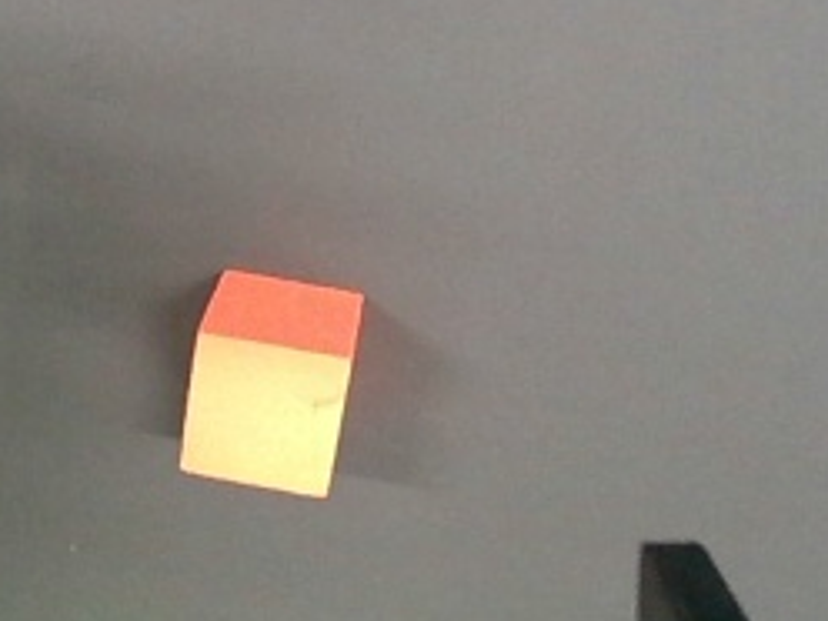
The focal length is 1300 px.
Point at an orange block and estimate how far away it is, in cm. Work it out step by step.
Location: (278, 342)
Endpoints: (250, 482), (287, 282)
Size in pixels = √((287 − 250)² + (482 − 282)²) = 203 px
Physical size ≈ 8.1 cm
Distance = focal length × physical size ÷ size in pixels = 1300 × 8.1 ÷ 203 = 51.9 cm
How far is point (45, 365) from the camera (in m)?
0.567
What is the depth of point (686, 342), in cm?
53.5
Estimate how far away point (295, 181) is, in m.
0.531
